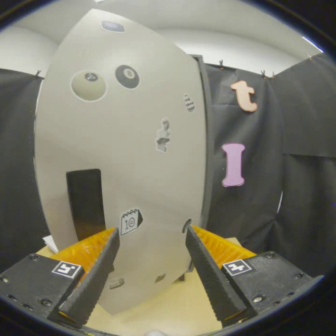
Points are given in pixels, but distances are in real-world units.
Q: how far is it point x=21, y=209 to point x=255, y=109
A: about 167.3 cm
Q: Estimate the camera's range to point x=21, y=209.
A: about 64.0 cm
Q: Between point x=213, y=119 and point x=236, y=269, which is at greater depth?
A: point x=213, y=119
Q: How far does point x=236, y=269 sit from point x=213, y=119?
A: about 88.0 cm
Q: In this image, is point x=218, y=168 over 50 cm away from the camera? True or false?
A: true
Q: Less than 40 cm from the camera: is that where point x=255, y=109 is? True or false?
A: false
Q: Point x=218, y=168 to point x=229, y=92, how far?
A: about 54.8 cm
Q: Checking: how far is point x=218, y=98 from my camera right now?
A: about 81.3 cm
